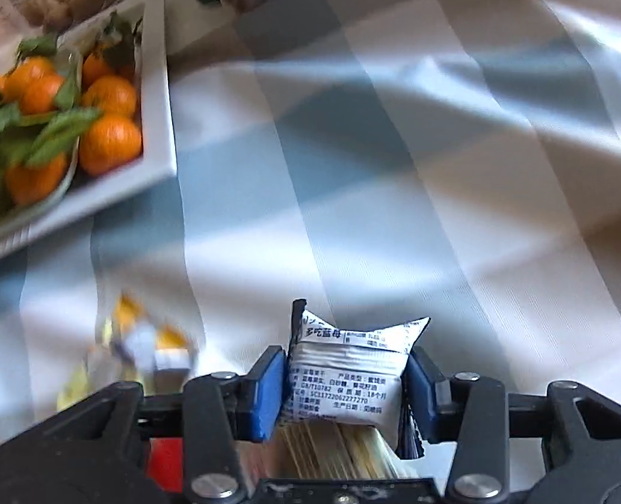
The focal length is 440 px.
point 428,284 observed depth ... 19.4 centimetres.
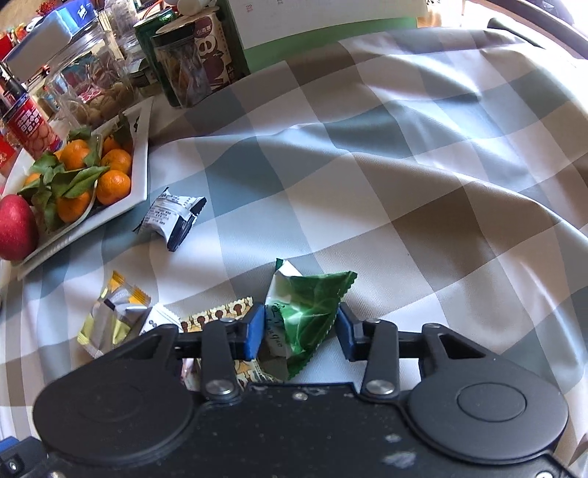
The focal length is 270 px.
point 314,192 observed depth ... 21.3 centimetres.
